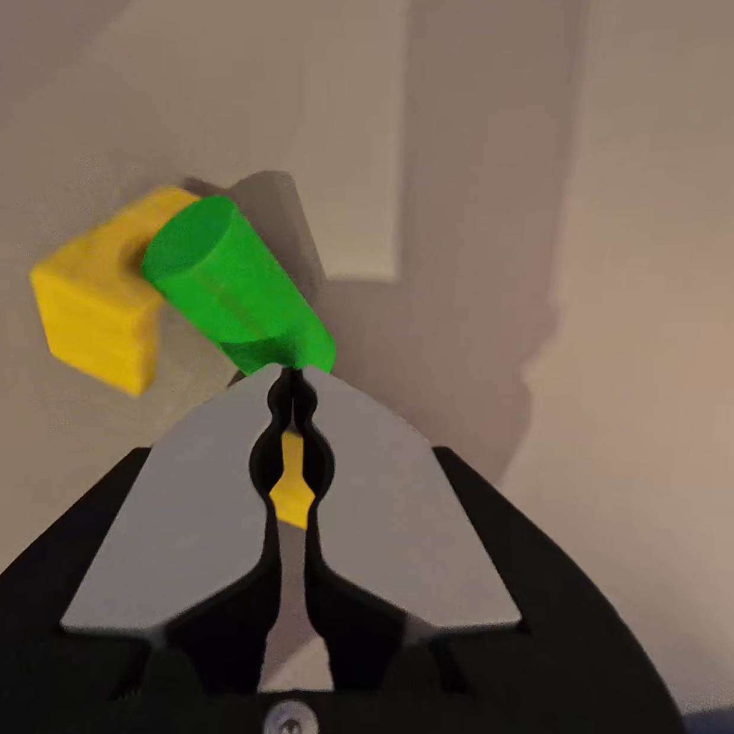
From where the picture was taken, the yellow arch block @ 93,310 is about five inches away.
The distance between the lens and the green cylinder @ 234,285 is five inches.
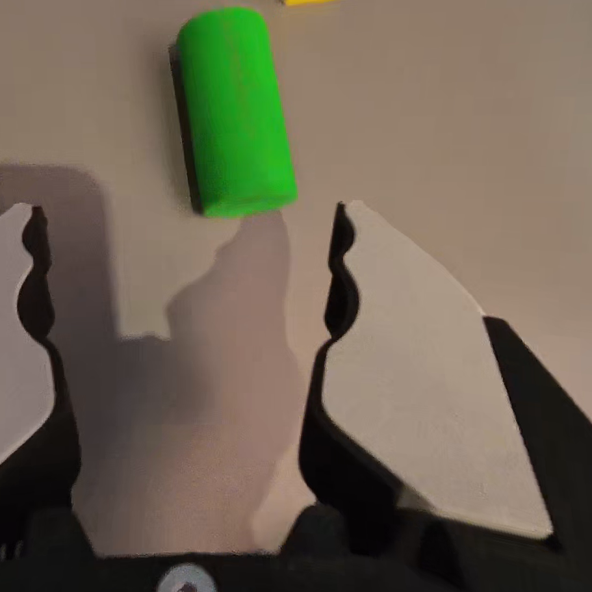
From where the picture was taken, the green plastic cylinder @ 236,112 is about six inches away.
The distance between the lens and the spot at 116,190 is six inches.
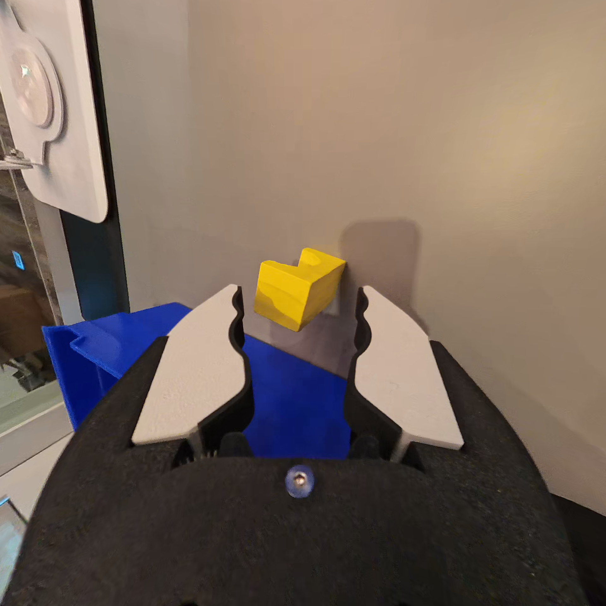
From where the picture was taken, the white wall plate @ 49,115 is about ten inches away.
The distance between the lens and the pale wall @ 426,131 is five inches.
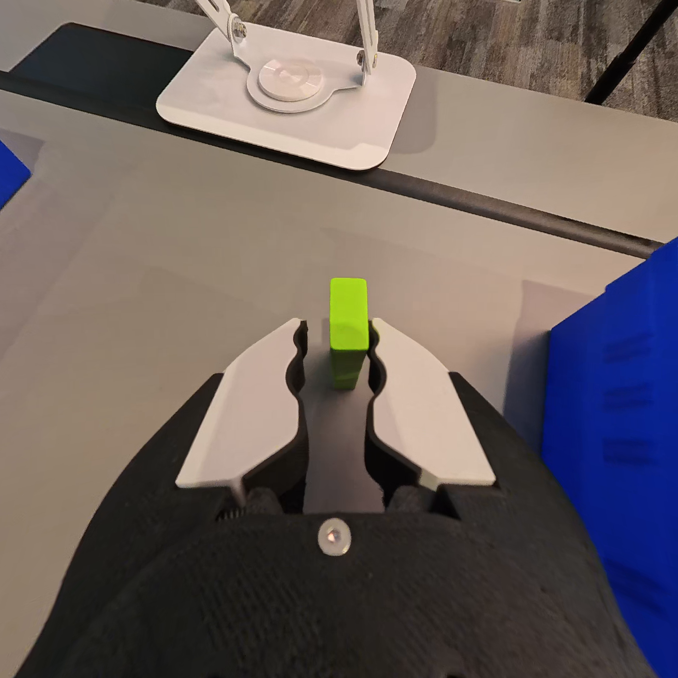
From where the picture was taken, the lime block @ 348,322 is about four inches away.
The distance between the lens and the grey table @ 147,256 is nine inches.
